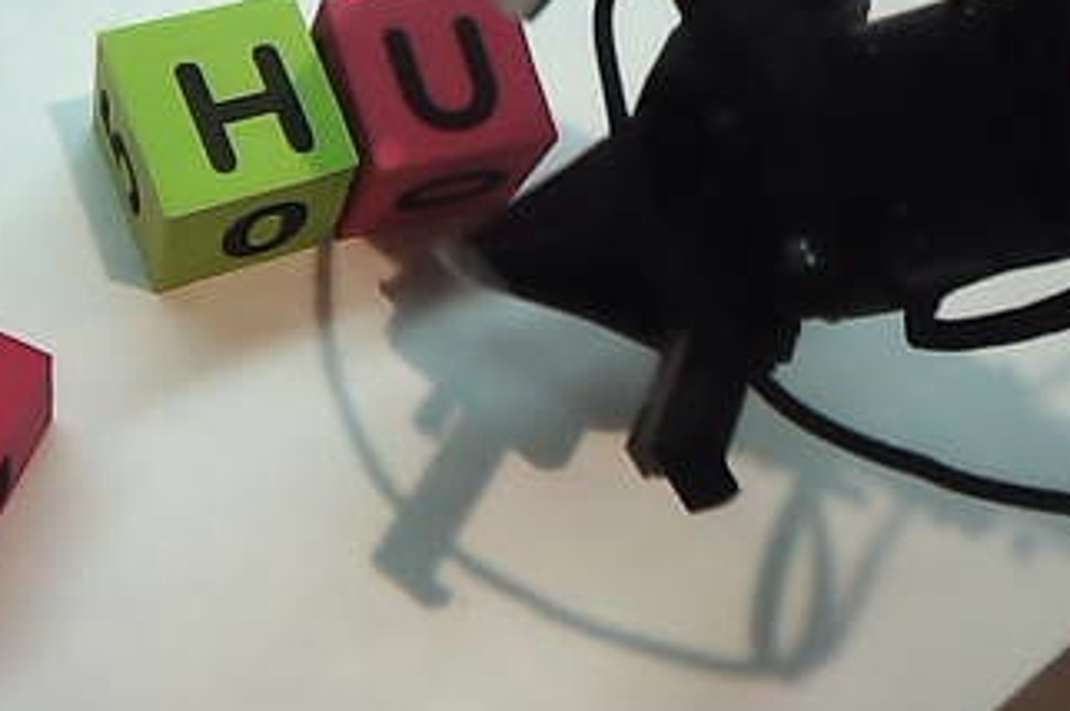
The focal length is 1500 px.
Edge to edge, the lime green block at (227, 141) spans 60 millimetres.
The range from the camera to the lime green block at (227, 141) is 364 millimetres.
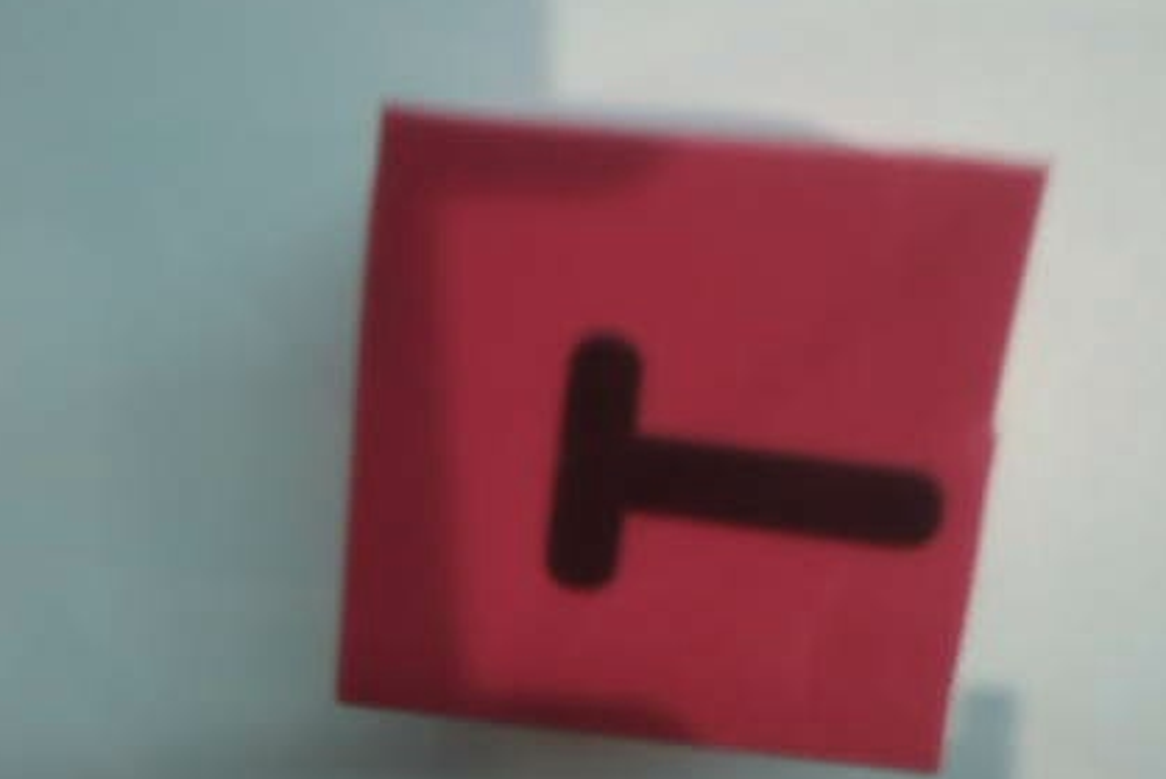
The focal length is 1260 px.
Edge to edge, the red block at (801, 305) spans 48 millimetres.
The range from the camera to the red block at (801, 305) is 93 millimetres.
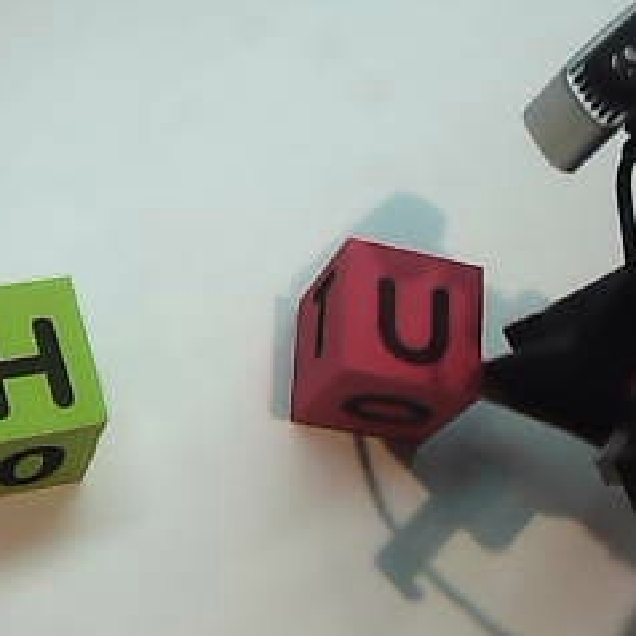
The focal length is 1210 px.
The range from the camera to the red block at (386, 327) is 402 millimetres.
